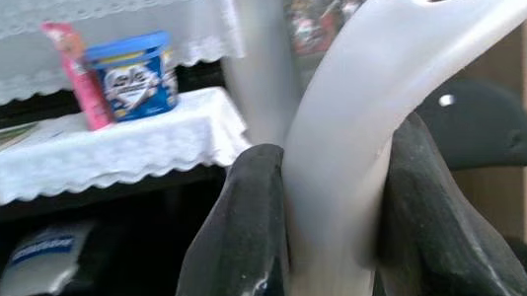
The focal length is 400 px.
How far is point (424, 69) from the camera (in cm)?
6.2
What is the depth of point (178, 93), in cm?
108.9
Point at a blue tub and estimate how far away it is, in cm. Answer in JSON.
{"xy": [133, 73], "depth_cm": 89.7}
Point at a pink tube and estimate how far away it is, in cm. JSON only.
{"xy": [74, 71], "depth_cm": 87.5}
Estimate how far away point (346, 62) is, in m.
0.068
